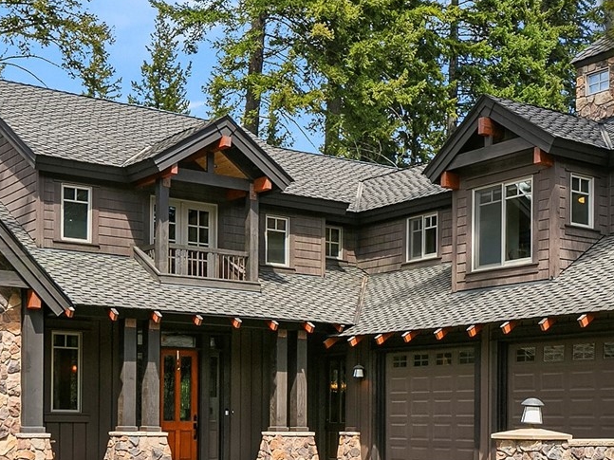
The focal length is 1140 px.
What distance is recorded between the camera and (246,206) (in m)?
22.2

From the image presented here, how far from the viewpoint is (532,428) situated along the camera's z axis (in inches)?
602

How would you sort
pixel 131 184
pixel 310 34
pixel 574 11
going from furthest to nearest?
pixel 574 11
pixel 310 34
pixel 131 184

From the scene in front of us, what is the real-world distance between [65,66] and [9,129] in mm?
12798

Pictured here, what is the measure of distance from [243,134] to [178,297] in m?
3.34

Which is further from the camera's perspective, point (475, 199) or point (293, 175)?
point (293, 175)

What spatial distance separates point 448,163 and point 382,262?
4068 millimetres

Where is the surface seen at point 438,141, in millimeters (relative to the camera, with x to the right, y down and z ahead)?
(4113, -2747, 35273)

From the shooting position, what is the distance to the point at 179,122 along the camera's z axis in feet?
78.7

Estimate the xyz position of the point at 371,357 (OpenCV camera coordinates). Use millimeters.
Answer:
(1212, 2376, 21234)

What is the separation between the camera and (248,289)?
21.1 m

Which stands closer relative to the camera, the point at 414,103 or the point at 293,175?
the point at 293,175

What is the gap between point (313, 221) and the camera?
23.5m

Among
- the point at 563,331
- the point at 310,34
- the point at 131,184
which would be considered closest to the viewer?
the point at 563,331

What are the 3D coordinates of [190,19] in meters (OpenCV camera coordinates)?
(-3.31, -5.99, 32.39)

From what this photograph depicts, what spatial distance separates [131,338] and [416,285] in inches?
226

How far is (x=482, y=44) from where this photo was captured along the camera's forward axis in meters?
34.1

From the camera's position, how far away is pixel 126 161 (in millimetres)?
20836

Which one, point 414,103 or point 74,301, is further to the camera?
point 414,103

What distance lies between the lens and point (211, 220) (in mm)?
21865

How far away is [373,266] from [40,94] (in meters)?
7.68

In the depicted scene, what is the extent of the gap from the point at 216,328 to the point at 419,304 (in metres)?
3.78

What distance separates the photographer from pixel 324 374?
895 inches
